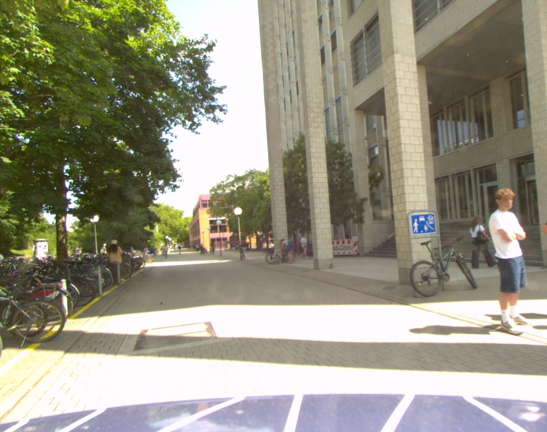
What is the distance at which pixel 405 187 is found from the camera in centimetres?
762

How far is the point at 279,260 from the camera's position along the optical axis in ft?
58.1

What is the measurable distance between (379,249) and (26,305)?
16633mm

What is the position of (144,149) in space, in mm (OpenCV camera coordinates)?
(-4423, -2293, 12060)

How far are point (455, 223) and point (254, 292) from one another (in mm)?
15289

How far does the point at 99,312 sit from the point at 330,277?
6743 mm

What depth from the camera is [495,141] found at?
16.5m

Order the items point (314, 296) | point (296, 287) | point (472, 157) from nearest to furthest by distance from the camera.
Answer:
point (314, 296), point (296, 287), point (472, 157)

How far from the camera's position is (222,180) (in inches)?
2380

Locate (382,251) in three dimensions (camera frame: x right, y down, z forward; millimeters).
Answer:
(6338, 2075, 18240)

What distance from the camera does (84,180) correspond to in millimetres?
12974

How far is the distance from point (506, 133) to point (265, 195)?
15959mm

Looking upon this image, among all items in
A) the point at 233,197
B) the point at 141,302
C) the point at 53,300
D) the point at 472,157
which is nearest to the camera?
the point at 53,300

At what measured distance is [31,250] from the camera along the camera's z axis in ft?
119

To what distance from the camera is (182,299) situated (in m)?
9.01

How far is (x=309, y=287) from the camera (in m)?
9.48

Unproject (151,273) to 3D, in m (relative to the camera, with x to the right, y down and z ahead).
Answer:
(-6.42, 3.13, 18.07)

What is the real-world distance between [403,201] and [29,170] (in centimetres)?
1177

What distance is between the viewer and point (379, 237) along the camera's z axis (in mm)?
19604

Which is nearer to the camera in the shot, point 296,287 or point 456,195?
point 296,287

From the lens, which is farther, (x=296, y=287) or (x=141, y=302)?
(x=296, y=287)

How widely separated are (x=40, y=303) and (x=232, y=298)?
4.01m

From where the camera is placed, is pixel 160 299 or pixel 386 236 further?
pixel 386 236
